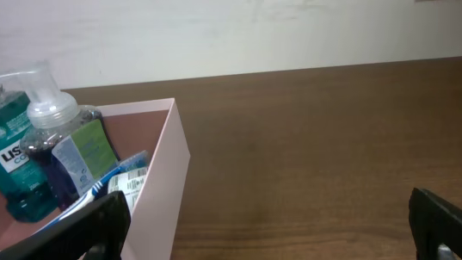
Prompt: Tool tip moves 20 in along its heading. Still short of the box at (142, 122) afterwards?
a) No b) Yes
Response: a

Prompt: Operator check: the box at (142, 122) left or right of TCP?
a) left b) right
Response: a

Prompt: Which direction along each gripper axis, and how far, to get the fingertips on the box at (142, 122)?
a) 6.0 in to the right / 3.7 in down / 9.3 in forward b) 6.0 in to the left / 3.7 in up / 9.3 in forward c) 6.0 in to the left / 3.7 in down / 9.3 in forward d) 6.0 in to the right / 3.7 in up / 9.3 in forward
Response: c

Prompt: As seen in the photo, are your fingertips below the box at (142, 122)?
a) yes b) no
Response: a

